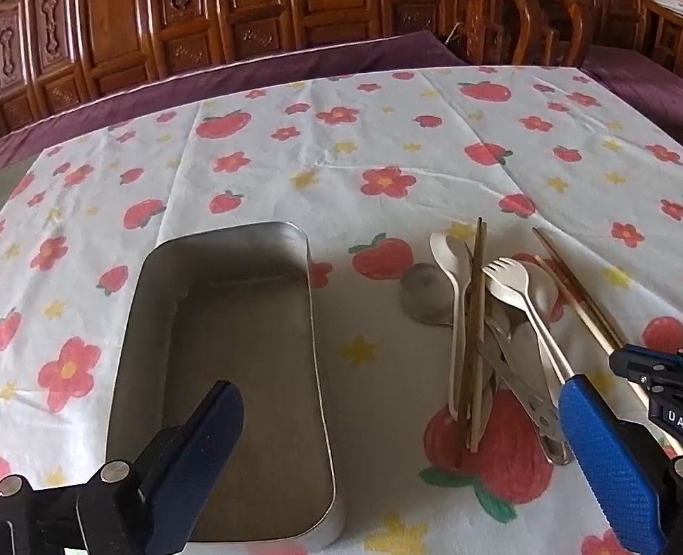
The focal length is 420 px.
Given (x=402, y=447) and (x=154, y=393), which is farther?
(x=154, y=393)

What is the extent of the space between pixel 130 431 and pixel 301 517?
108 mm

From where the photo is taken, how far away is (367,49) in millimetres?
1045

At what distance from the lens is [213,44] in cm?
110.3

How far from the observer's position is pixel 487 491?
20.5 centimetres

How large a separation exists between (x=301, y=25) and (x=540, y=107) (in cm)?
87.5

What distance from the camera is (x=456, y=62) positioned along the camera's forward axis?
3.058 feet

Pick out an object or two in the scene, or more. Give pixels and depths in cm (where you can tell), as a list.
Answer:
- metal tray [225, 535]
- cream fork [523, 298]: 26.3 cm

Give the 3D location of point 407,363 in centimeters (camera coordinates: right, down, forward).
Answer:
(4.2, 5.7, 27.0)

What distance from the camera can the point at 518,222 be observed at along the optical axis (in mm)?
353

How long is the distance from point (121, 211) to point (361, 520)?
0.403m

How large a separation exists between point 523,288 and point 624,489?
0.215m

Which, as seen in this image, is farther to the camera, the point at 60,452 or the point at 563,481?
the point at 60,452

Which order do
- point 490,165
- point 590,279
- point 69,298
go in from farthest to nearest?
1. point 490,165
2. point 69,298
3. point 590,279

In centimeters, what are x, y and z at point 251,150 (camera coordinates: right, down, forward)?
(-11.1, -15.1, 48.5)

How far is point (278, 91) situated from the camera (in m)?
0.608

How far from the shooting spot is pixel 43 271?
37.8 cm

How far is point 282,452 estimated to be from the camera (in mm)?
236
